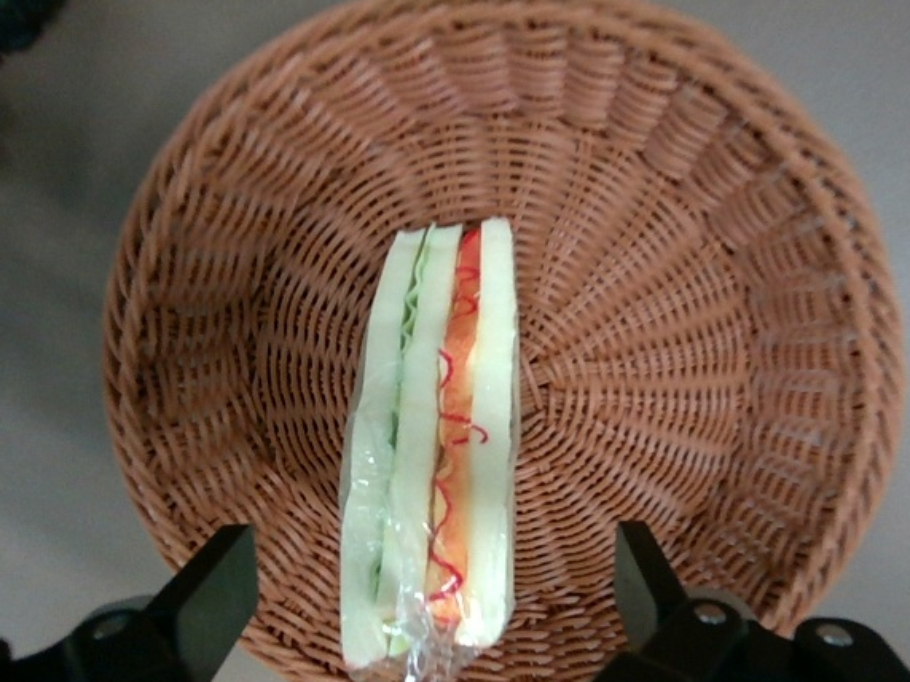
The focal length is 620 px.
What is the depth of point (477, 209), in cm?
25.0
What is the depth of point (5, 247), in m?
0.28
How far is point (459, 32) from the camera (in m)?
0.21
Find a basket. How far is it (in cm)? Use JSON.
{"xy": [713, 346], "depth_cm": 26.0}
